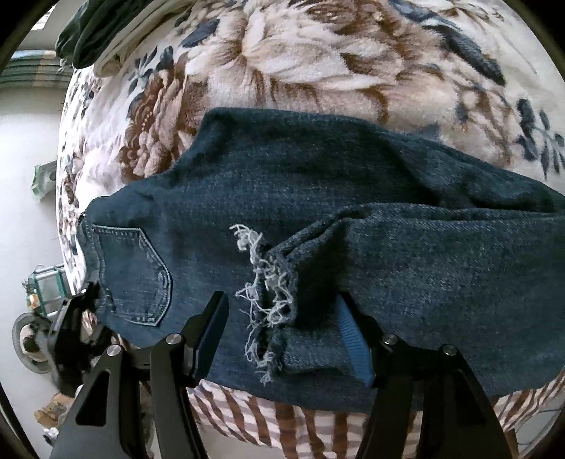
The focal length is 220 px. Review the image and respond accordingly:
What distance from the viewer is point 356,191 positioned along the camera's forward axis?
105 mm

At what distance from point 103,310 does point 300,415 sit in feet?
0.884

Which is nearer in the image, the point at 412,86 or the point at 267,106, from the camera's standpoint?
the point at 412,86

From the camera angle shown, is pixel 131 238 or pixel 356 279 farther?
pixel 131 238

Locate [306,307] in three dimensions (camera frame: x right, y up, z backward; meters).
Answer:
(0.015, -0.037, -0.117)

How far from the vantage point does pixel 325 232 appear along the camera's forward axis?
106 millimetres

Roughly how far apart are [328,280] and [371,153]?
71 millimetres

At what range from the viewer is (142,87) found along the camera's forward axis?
0.558ft

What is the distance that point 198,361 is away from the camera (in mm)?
66

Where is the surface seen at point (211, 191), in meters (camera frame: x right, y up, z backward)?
(-0.044, 0.031, -0.134)

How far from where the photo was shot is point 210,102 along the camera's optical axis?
13.6 cm

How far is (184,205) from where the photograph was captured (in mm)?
139

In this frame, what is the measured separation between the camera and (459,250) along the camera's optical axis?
8.2 centimetres

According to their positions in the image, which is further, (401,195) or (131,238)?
(131,238)

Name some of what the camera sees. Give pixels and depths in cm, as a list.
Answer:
- frayed hem [268, 282]: 11.6 cm

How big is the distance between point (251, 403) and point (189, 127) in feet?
0.849

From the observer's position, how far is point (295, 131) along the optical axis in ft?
0.355

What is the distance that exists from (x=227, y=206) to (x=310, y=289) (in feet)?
0.224
